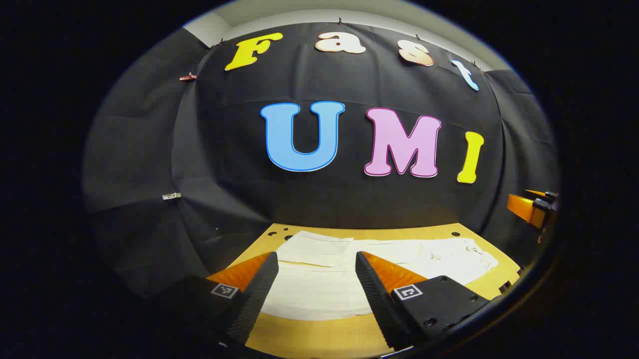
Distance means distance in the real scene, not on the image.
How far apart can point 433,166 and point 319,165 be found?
1.515 ft

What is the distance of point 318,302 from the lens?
28.8 cm

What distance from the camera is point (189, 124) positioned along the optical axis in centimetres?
52.3

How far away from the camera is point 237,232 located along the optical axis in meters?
0.710

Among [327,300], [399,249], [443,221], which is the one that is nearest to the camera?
[327,300]

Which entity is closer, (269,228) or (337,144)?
(337,144)

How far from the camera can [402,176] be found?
55.6 cm

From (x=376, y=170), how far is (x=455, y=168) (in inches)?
15.24

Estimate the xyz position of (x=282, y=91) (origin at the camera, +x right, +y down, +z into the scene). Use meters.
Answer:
(-0.139, -0.395, 0.508)

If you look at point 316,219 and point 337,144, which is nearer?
point 337,144

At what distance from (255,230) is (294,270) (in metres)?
0.406

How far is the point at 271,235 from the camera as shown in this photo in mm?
659

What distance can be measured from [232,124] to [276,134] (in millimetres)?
219

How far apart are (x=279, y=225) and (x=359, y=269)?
2.235 ft

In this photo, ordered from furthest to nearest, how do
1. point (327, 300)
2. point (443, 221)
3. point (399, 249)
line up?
1. point (443, 221)
2. point (399, 249)
3. point (327, 300)

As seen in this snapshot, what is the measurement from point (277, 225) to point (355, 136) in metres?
0.586

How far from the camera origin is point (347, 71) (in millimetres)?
462

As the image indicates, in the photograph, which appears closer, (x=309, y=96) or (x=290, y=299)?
(x=290, y=299)

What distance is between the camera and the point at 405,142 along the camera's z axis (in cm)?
51.3

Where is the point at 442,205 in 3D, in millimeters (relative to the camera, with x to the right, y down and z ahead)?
(572, 117, 570)

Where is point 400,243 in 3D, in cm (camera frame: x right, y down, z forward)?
(31.7, 26.9, 52.4)

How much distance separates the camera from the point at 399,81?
1.473ft

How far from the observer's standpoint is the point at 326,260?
48.2 cm
